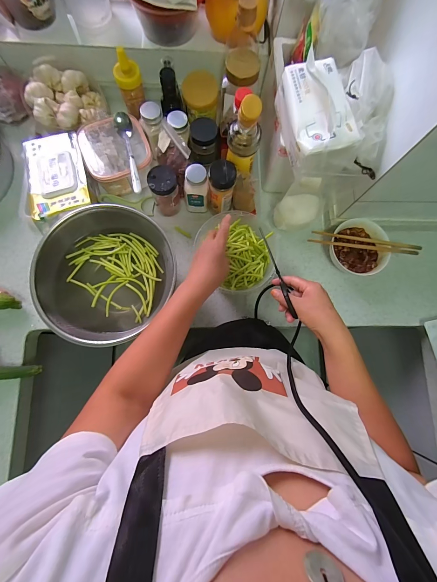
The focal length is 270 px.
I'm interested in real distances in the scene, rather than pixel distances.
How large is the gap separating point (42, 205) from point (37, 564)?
0.549m

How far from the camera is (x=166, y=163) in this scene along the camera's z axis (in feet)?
1.839

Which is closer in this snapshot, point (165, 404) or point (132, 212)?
point (165, 404)

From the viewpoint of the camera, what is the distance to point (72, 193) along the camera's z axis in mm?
527

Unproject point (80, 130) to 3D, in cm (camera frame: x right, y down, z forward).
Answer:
(-29.3, -34.0, 56.9)

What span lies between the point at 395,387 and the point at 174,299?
0.773 m

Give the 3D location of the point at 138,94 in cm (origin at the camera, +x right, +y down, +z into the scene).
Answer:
(-16.7, -41.1, 56.2)

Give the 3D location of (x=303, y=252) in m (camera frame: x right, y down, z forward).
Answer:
(0.203, -0.093, 0.639)

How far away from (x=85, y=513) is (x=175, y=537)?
5.8 centimetres

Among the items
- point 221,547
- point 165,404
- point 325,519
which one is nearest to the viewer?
point 221,547

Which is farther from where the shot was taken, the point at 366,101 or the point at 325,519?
the point at 366,101

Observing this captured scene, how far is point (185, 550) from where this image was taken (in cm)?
15.3

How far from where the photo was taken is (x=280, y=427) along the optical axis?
0.240 meters

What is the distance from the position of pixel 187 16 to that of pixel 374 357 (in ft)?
3.251

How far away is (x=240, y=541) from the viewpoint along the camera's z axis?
15.2 cm

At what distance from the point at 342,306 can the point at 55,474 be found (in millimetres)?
595

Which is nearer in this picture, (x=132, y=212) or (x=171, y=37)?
(x=132, y=212)

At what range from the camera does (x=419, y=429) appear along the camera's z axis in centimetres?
75.2

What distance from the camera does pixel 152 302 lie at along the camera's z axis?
1.711 ft

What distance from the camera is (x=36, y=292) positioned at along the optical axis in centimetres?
48.1

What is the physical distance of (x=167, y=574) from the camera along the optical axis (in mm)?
144

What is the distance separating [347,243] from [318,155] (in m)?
0.231

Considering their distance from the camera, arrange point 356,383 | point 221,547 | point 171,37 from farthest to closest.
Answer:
point 171,37, point 356,383, point 221,547
